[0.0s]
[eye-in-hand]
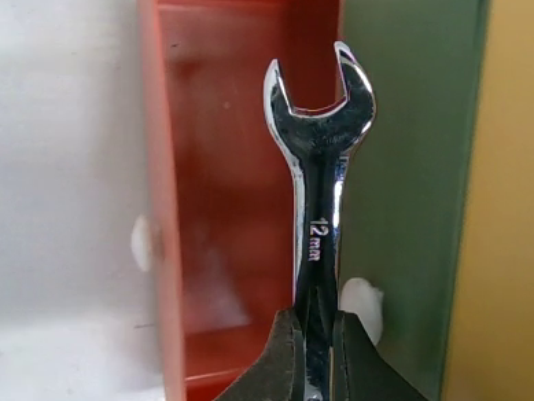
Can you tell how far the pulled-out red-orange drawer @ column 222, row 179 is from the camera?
That's 25.5 centimeters.

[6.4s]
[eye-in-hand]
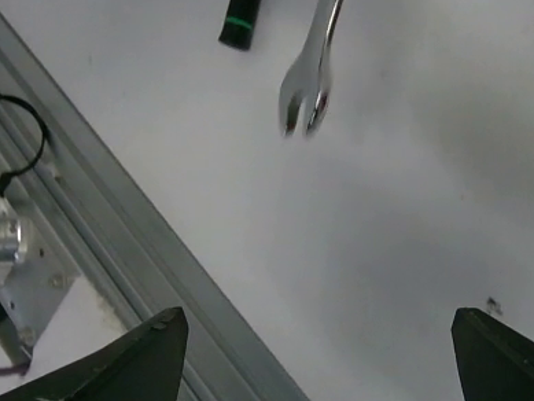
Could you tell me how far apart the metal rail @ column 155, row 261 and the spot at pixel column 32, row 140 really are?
roughly 16.4 centimeters

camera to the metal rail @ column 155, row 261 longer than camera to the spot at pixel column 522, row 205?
Yes

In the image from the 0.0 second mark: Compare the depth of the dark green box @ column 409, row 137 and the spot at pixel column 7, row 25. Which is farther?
The spot at pixel column 7, row 25 is deeper.

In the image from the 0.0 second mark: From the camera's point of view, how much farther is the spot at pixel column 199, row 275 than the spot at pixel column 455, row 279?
14.5 centimeters farther.

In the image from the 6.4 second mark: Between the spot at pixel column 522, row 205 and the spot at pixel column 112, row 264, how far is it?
Roughly 28.5 centimeters in a straight line.

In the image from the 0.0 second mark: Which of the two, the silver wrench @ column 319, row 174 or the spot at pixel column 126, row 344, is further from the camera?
The spot at pixel column 126, row 344 is further.

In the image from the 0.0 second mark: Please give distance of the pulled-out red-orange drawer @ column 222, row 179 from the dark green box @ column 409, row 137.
Around 13.2 centimeters, point to point.

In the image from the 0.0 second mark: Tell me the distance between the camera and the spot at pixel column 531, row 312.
The camera is 9.7 centimeters from the spot at pixel column 531, row 312.

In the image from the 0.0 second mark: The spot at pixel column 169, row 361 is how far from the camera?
I'd estimate 23.9 centimeters.

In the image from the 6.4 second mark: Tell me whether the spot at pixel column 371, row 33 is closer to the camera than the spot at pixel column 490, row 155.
No

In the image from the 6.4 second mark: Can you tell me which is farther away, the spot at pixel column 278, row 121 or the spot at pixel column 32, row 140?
The spot at pixel column 32, row 140, by depth.

